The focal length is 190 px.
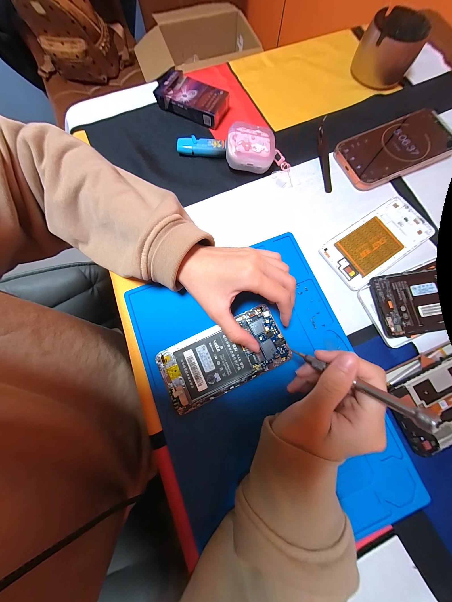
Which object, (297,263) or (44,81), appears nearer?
(297,263)

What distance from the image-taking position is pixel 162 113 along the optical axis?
12.05 inches

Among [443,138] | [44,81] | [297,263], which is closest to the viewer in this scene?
[297,263]

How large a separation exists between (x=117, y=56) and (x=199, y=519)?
4.479 ft

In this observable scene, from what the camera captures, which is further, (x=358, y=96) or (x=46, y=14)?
(x=46, y=14)

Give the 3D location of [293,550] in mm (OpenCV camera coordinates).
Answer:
(47, 175, 134)

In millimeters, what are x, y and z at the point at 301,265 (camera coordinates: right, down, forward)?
(96, -46, 244)

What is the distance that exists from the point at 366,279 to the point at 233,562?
31.2cm

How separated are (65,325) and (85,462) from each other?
7.32 inches

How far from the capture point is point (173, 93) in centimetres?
28.9

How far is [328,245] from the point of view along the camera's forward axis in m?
0.248

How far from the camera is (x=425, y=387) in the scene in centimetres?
20.6

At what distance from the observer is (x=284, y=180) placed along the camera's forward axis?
271mm

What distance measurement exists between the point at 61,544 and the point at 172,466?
0.091 meters

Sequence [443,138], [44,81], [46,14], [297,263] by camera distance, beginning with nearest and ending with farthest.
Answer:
[297,263], [443,138], [46,14], [44,81]

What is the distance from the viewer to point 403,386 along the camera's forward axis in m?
0.203

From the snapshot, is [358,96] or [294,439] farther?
[358,96]

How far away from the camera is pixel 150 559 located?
1.138 feet

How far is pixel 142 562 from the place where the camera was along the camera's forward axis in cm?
34.4

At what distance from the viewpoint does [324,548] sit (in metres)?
0.137

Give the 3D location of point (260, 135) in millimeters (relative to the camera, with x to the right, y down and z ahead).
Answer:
(45, -220, 254)

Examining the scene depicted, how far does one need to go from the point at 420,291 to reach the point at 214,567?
13.77 inches

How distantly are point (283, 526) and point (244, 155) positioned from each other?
0.373 meters
